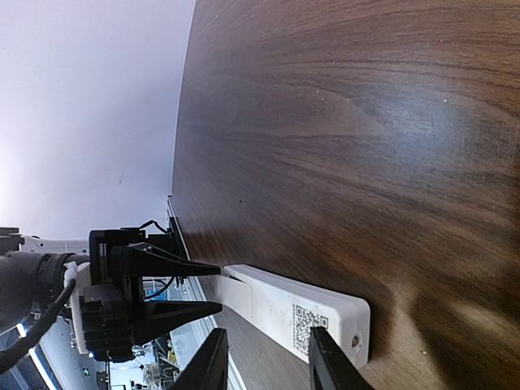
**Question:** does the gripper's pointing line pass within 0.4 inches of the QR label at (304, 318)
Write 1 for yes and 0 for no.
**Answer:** 0

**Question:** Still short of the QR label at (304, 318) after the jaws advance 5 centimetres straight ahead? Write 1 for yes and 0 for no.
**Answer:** 0

